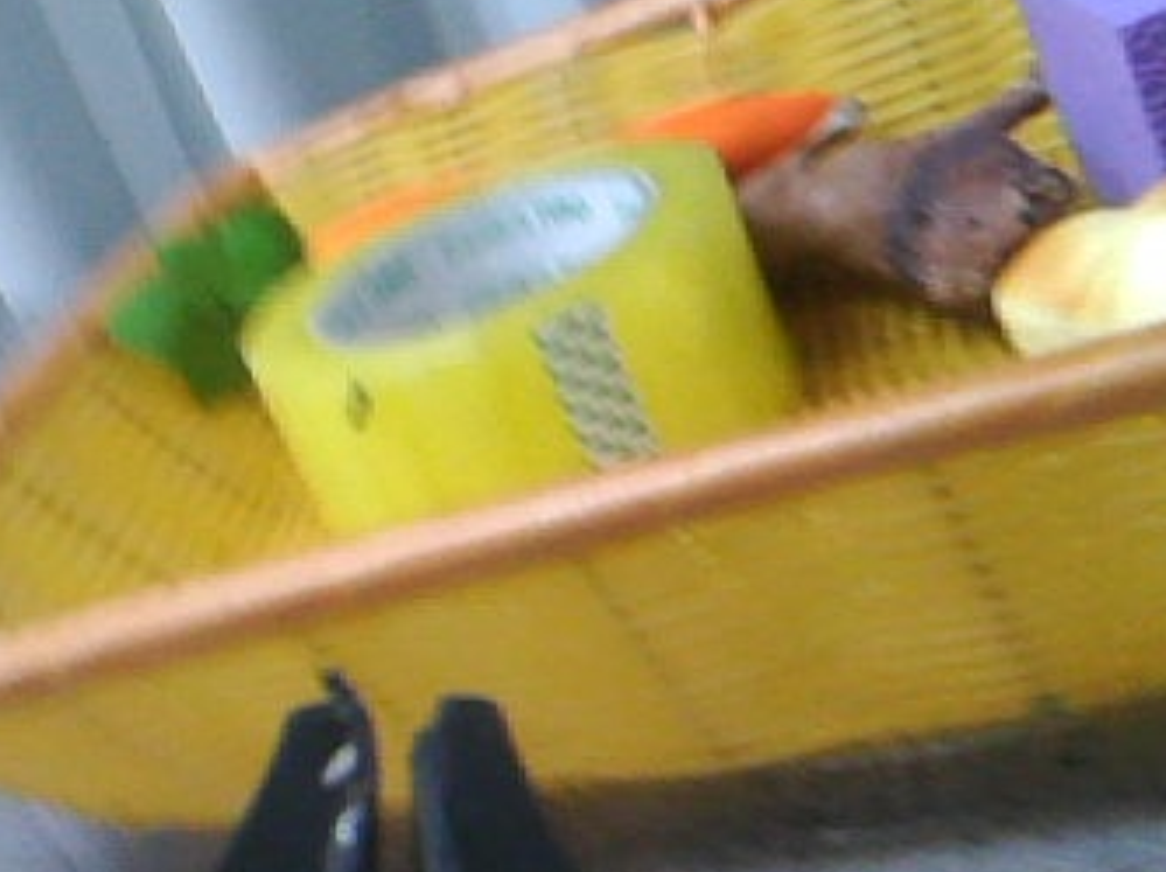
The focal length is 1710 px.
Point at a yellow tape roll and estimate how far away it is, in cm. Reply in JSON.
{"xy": [561, 323], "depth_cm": 32.5}
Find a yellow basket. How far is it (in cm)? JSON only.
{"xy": [975, 541], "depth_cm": 21.2}
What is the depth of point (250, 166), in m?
0.523
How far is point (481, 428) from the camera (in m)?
0.330
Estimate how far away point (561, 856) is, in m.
0.090
